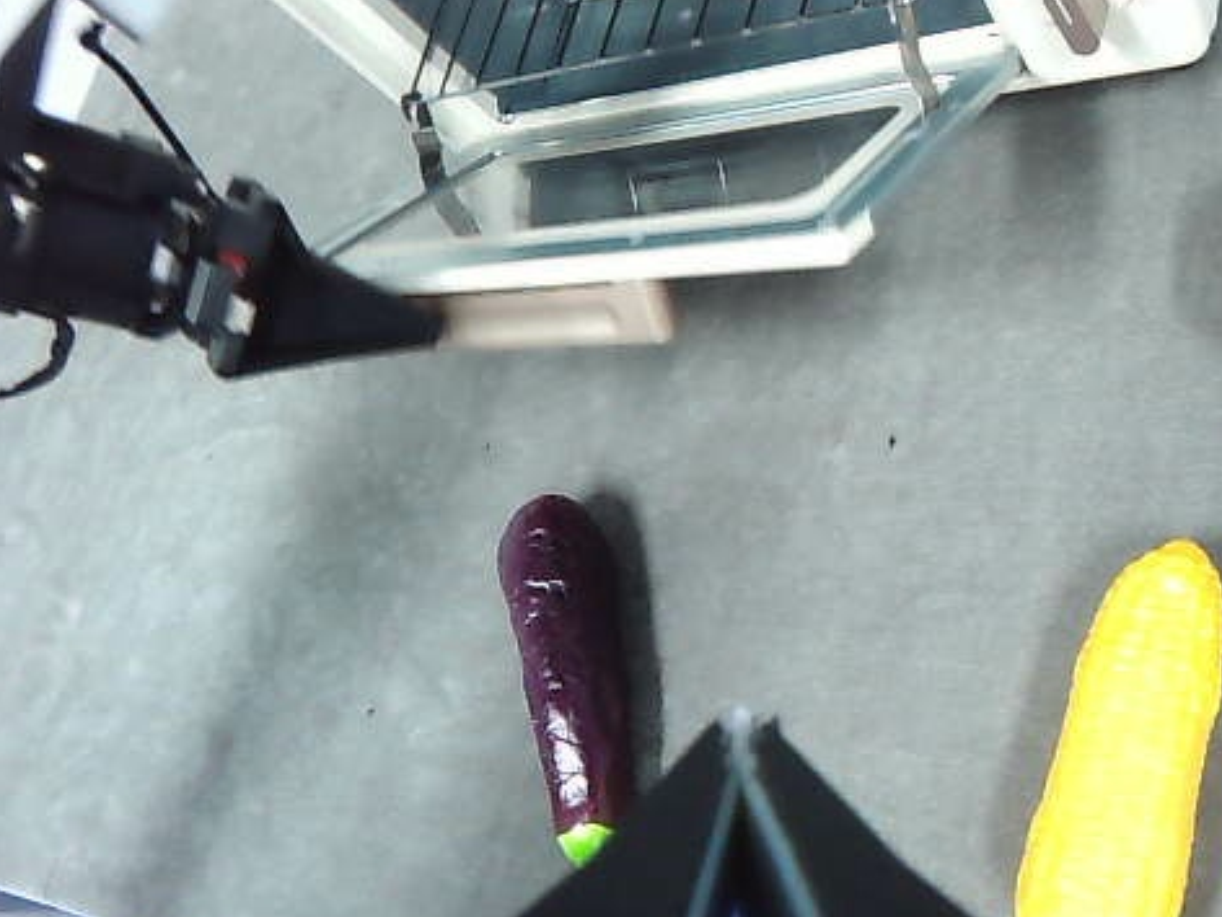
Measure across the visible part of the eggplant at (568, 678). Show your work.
Physical span ≈ 4.0 cm
Edges: (524, 687), (626, 668)
Span in the image = √((626 − 524)² + (687 − 668)²) = 104 px
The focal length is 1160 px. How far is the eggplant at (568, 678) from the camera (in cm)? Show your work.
Distance = focal length × physical span / span in the image = 1160 × 4.0 / 104 = 44.6 cm
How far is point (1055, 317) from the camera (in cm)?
43.6
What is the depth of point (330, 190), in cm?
70.8
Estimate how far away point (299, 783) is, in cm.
54.9
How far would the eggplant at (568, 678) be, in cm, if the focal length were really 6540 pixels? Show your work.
Distance = focal length × physical span / span in the image = 6540 × 4.0 / 104 = 251.5 cm
